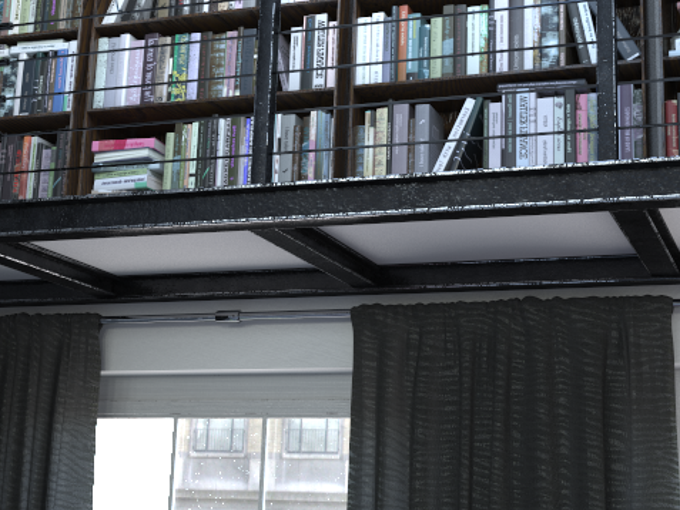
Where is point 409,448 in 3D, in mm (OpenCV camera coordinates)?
(201, 554, 3635)

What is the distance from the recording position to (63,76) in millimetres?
4095

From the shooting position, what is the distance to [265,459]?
4020mm

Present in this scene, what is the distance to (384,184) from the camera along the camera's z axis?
2.91 metres

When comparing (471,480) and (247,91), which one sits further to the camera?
(247,91)

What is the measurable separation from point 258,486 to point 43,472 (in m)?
0.67

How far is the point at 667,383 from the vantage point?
341 centimetres

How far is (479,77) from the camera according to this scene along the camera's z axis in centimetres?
358

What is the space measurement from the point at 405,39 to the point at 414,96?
0.17m

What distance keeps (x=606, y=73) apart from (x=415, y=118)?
3.11 feet

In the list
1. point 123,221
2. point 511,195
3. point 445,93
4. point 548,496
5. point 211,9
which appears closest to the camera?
point 511,195

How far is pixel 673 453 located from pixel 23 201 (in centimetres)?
183

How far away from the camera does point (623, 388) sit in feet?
11.4

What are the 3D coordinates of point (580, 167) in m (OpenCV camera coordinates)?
(0.52, -0.19, 2.73)

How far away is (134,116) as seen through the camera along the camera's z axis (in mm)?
4052

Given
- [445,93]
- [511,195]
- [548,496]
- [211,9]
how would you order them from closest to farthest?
1. [511,195]
2. [548,496]
3. [445,93]
4. [211,9]

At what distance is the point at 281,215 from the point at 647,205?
852 millimetres

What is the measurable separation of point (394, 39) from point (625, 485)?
1434 millimetres

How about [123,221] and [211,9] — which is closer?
[123,221]

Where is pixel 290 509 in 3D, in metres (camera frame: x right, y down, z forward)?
(-0.15, 0.79, 3.97)

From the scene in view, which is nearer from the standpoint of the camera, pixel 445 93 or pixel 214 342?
pixel 445 93

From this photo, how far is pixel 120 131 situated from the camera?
4.22 m

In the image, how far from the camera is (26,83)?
13.6ft
